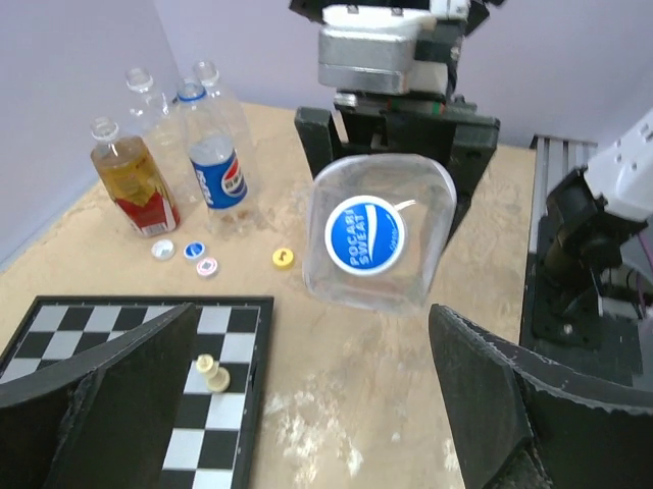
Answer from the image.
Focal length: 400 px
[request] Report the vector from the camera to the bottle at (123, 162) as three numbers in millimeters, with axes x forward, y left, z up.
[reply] [498, 264, 108]
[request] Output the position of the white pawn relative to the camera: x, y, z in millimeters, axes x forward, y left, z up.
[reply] [410, 120, -133]
